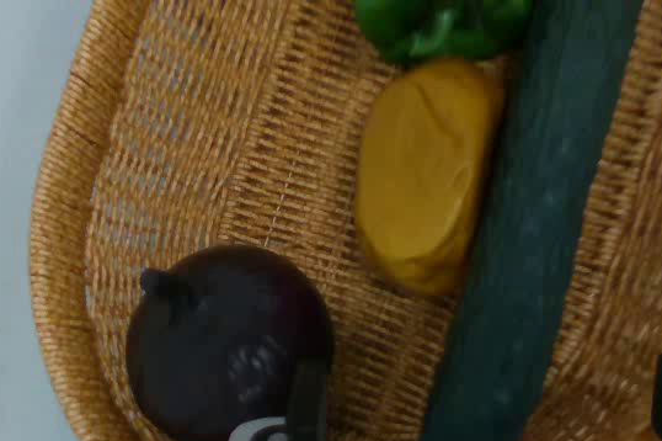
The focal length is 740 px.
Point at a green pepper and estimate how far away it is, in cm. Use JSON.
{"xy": [439, 25], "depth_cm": 27.2}
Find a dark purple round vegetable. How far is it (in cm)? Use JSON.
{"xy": [225, 344], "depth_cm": 26.6}
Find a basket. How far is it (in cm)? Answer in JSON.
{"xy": [180, 147], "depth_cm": 33.8}
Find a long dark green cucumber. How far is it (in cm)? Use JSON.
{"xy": [533, 246], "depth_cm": 24.1}
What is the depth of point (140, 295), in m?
0.332
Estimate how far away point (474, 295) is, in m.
0.248
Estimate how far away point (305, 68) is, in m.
0.341
